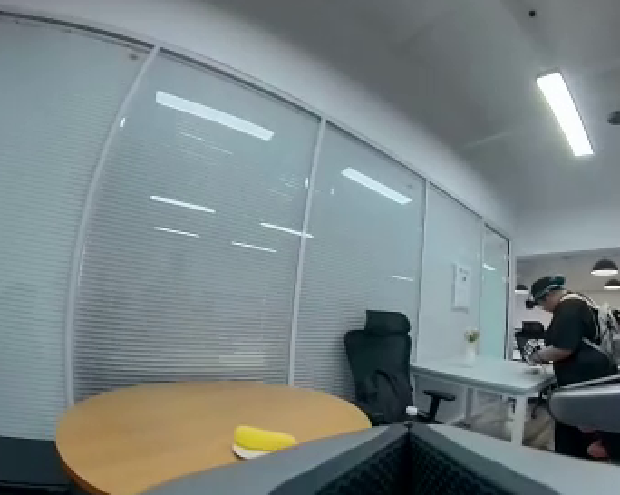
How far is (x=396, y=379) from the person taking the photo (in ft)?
4.726

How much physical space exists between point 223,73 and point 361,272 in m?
1.471

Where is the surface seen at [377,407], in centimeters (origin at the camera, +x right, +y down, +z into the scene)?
(32.0, 85.4, 128.3)

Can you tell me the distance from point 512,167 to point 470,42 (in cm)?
195.3

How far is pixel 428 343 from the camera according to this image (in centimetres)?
198.2

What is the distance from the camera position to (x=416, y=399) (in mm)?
1746

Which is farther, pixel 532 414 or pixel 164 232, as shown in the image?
pixel 532 414

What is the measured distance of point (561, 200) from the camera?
273.1 cm

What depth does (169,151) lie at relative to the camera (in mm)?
1392

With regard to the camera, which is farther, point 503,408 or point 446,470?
point 503,408

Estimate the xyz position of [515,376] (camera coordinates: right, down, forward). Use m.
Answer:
(1.269, 0.815, 1.271)

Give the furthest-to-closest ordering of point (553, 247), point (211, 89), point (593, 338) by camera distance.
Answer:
1. point (553, 247)
2. point (211, 89)
3. point (593, 338)

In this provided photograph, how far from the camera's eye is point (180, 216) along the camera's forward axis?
138.0 centimetres

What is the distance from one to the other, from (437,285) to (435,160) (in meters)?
1.208

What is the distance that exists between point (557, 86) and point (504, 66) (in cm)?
82.9

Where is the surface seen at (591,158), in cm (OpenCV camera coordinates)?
(333.9, -133.8, 222.3)

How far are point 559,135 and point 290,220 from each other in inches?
123.24

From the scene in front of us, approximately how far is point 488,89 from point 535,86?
0.485 metres

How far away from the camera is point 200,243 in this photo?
140.1cm

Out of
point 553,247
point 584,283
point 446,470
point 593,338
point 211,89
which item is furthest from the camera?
point 584,283

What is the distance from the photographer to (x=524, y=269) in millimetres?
3894

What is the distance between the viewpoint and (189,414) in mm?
829

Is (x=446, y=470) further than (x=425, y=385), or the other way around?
(x=425, y=385)
